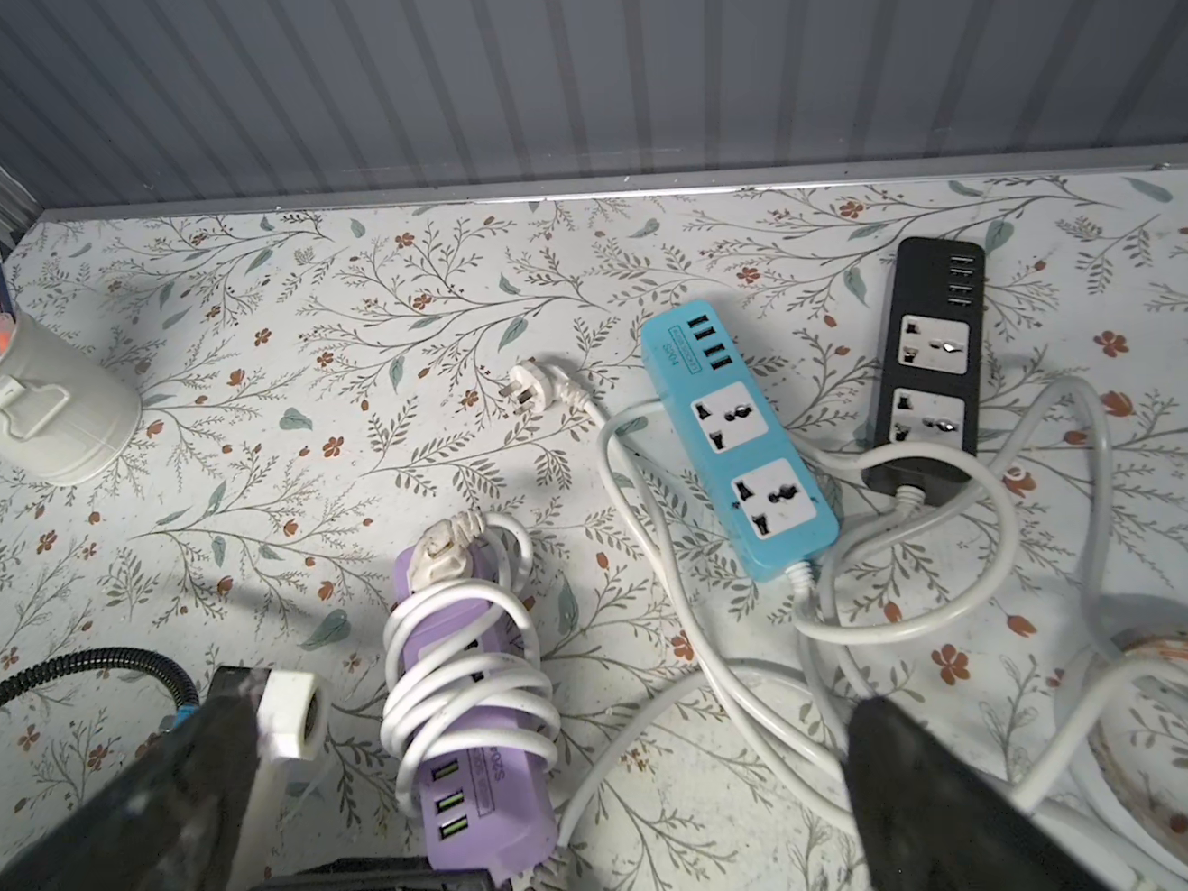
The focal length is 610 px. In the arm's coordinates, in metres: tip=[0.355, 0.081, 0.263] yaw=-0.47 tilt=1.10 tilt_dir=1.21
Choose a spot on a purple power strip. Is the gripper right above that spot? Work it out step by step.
Purple power strip: at (474, 777)
Spot straight below the gripper: (664, 814)
Error right in the picture ≈ -0.076 m
Error up in the picture ≈ 0.011 m
Picture right, in the arm's axes = (cos(yaw), sin(yaw)) = (cos(-0.47), sin(-0.47)) = (0.892, -0.453)
Picture up, in the arm's axes = (-sin(yaw), cos(yaw)) = (0.453, 0.892)
Move = error right · picture right + error up · picture up = -0.076 · (0.892, -0.453) + 0.011 · (0.453, 0.892) = (-0.063, 0.044) m
New position = tip + move = (0.355, 0.081) + (-0.063, 0.044) = (0.292, 0.125) m
Distance to move = √((-0.063)² + 0.044²) = 0.077 m
Lined up (within 0.02 m)? 0.077 ≥ 0.02, so no
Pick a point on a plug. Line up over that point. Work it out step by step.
Plug: at (443, 552)
Spot straight below the gripper: (664, 814)
Error right in the picture ≈ -0.100 m
Error up in the picture ≈ 0.105 m
Picture right, in the arm's axes = (cos(yaw), sin(yaw)) = (cos(-0.47), sin(-0.47)) = (0.892, -0.453)
Picture up, in the arm's axes = (-sin(yaw), cos(yaw)) = (0.453, 0.892)
Move = error right · picture right + error up · picture up = -0.100 · (0.892, -0.453) + 0.105 · (0.453, 0.892) = (-0.042, 0.139) m
New position = tip + move = (0.355, 0.081) + (-0.042, 0.139) = (0.313, 0.220) m
Distance to move = √((-0.042)² + 0.139²) = 0.145 m
Lined up before the move (within 0.02 m)? 0.145 ≥ 0.02, so no
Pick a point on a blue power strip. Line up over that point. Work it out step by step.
Blue power strip: at (742, 435)
Spot straight below the gripper: (664, 814)
Error right in the picture ≈ 0.064 m
Error up in the picture ≈ 0.168 m
Picture right, in the arm's axes = (cos(yaw), sin(yaw)) = (cos(-0.47), sin(-0.47)) = (0.892, -0.453)
Picture up, in the arm's axes = (-sin(yaw), cos(yaw)) = (0.453, 0.892)
Move = error right · picture right + error up · picture up = 0.064 · (0.892, -0.453) + 0.168 · (0.453, 0.892) = (0.133, 0.121) m
New position = tip + move = (0.355, 0.081) + (0.133, 0.121) = (0.488, 0.202) m
Distance to move = √(0.133² + 0.121²) = 0.180 m
Lined up before the move (within 0.02 m)? 0.180 ≥ 0.02, so no
